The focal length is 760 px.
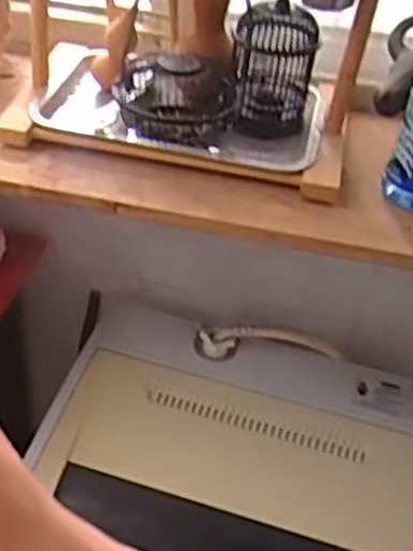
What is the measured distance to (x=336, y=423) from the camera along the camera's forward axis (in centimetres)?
91.7

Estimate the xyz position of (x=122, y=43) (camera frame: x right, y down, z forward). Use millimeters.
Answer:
(-91, -244, 831)

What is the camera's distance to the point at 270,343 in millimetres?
989

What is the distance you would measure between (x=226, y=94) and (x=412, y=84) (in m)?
0.201

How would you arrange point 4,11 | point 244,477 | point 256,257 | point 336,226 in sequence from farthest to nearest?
point 256,257 > point 4,11 > point 244,477 > point 336,226

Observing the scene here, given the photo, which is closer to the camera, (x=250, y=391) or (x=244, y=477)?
(x=244, y=477)

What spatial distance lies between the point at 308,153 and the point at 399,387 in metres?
0.348

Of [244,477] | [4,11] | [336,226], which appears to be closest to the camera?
[336,226]

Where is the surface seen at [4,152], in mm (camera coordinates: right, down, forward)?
(-208, -126, 783)

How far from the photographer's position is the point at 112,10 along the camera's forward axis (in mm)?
852

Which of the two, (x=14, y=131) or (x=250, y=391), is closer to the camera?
(x=14, y=131)

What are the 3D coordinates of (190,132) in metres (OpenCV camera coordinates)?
(-0.019, -0.150, 0.824)

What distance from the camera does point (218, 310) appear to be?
1064 millimetres

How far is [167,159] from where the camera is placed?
2.554ft

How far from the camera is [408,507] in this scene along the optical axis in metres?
0.841

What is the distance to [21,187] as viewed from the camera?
74.3cm

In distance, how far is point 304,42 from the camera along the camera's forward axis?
0.825 meters

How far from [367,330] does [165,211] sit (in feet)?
1.471

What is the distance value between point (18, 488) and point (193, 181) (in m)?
0.573

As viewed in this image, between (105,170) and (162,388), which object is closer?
(105,170)

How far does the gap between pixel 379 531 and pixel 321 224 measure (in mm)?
339

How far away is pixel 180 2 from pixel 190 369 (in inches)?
16.64

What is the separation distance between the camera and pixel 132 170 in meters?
0.773
